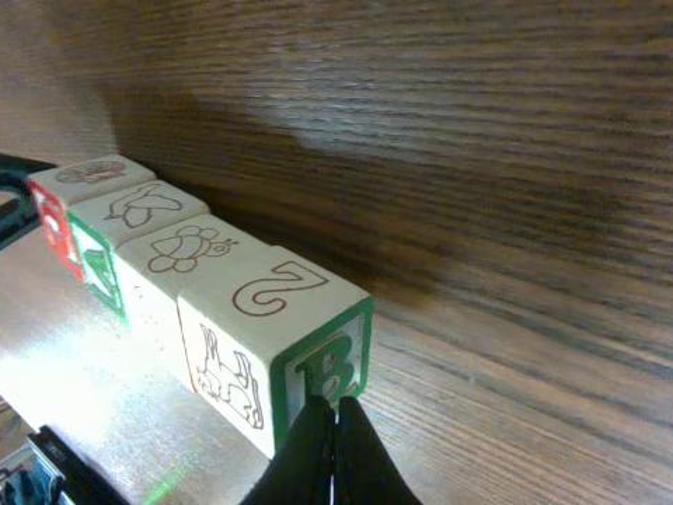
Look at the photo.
I'd like the distance from the camera to the surface at x=317, y=351.
The range from the camera to the surface at x=317, y=351 is 9.1 cm.
Relative to the camera, is the surface at x=240, y=256 farther off than the surface at x=544, y=112? (yes/no)
yes
In this picture, how far from the camera is the surface at x=621, y=65?
The surface at x=621, y=65 sits 6.6 cm from the camera.
How much deeper does the surface at x=331, y=105 sit in the image than the surface at x=461, y=30?
From the viewpoint, the surface at x=331, y=105 is farther than the surface at x=461, y=30 by approximately 2.2 cm.
